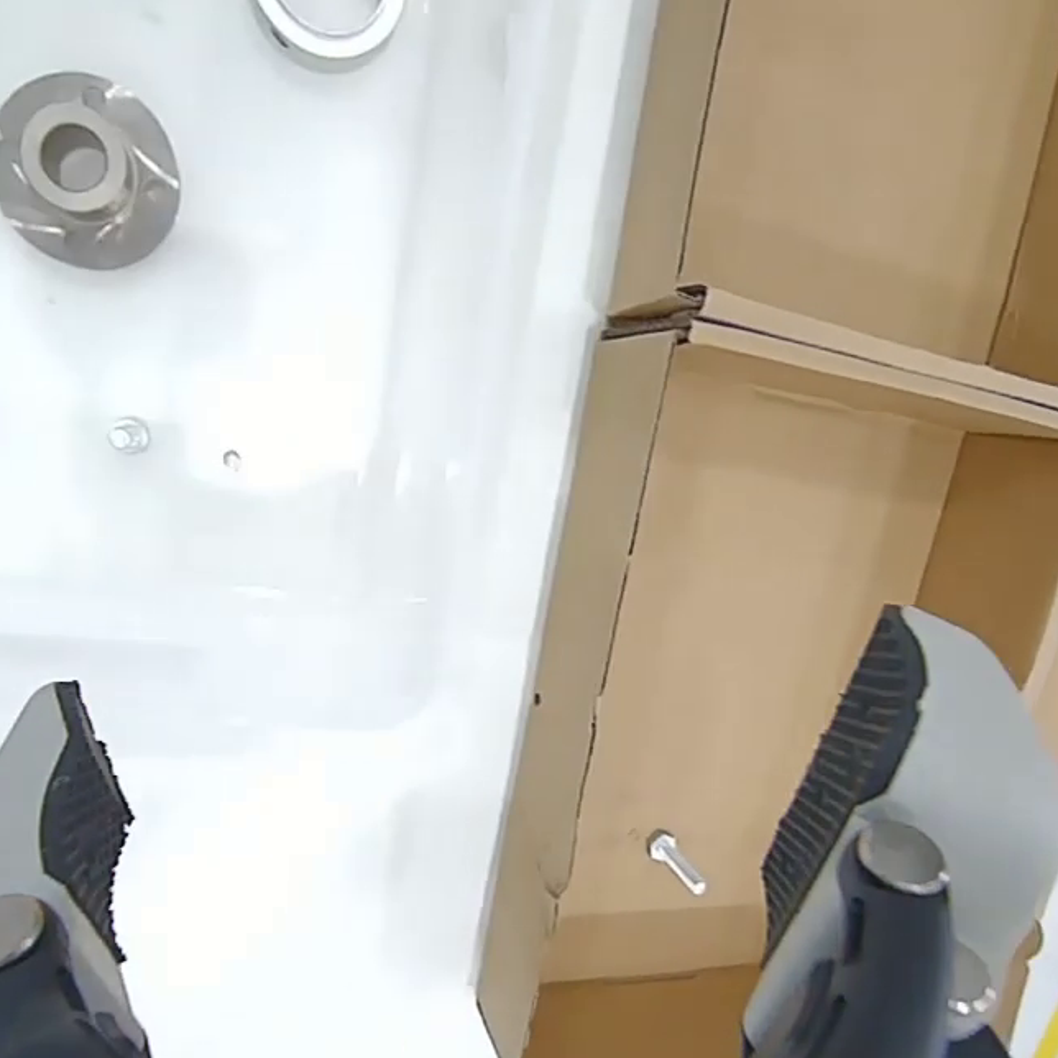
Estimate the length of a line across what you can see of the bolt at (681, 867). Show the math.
Actual size ≈ 4.1 cm
Endpoints: (649, 835), (705, 891)
Size in pixels = √((705 − 649)² + (891 − 835)²) = 79 px
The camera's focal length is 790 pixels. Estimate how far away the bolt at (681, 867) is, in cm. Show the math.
Depth = focal length × actual size / size in pixels = 790 × 4.1 / 79 = 41.0 cm
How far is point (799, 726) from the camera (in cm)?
40.3
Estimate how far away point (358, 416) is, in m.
0.296
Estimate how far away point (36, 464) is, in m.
0.272
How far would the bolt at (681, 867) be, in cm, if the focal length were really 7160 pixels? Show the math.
Depth = focal length × actual size / size in pixels = 7160 × 4.1 / 79 = 371.6 cm
